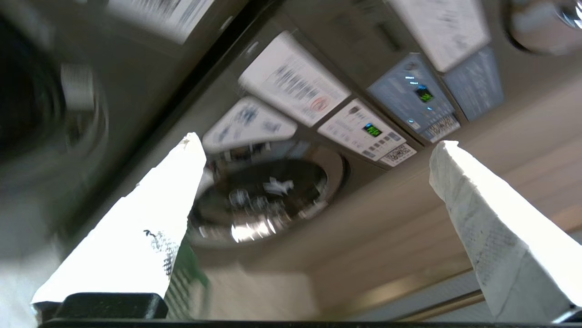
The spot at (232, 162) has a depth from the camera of 25.4 in.
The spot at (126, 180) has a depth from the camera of 25.5 in.
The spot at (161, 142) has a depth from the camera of 23.0 in.
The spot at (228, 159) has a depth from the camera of 24.9 in.
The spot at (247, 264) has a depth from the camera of 54.1 in.
